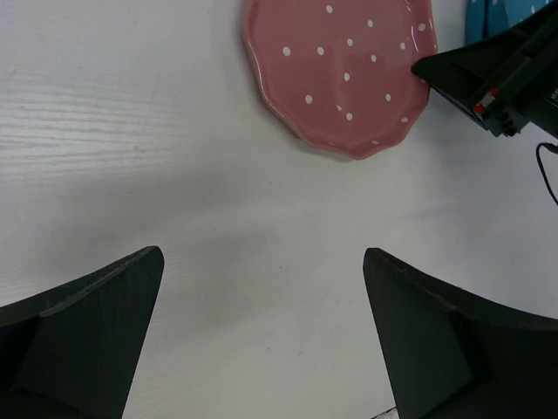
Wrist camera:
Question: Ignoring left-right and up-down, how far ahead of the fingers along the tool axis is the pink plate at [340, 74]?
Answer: 197 millimeters

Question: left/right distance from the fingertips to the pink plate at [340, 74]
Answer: right: 60 millimeters

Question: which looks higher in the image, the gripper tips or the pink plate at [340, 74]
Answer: the pink plate at [340, 74]

